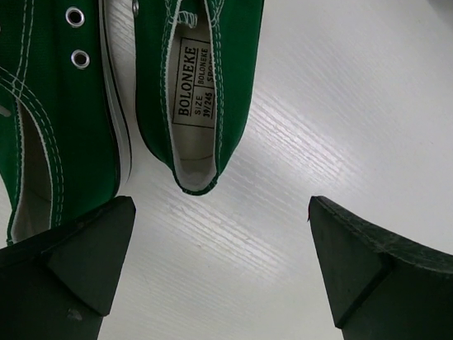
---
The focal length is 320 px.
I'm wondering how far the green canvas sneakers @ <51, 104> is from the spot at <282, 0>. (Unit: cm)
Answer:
15.5 cm.
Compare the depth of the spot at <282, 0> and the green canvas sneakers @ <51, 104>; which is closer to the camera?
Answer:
The green canvas sneakers @ <51, 104>.
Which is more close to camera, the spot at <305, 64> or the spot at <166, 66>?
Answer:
The spot at <166, 66>.
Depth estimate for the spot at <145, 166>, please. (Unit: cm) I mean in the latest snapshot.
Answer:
21.8 cm.
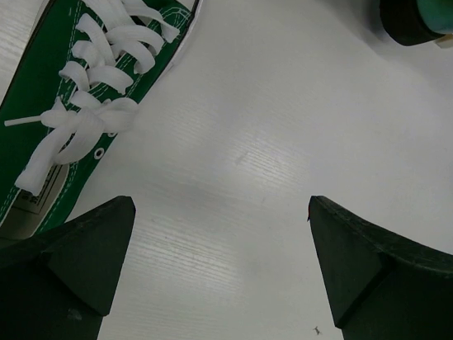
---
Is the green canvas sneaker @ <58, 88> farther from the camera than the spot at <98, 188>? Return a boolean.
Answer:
False
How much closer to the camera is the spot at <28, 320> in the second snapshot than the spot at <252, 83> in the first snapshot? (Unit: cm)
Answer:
11.3 cm.
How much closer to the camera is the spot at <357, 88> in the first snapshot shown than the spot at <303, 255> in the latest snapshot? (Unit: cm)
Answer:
11.5 cm.
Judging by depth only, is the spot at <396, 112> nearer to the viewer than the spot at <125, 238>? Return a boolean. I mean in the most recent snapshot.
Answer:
False
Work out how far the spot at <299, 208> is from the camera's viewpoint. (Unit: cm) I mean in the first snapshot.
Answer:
25.5 cm.
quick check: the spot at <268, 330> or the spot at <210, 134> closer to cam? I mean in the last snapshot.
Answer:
The spot at <210, 134>.
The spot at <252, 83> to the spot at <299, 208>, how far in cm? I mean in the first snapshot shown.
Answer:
11.3 cm.
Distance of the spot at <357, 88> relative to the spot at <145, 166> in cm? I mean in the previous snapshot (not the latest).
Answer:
16.3 cm.
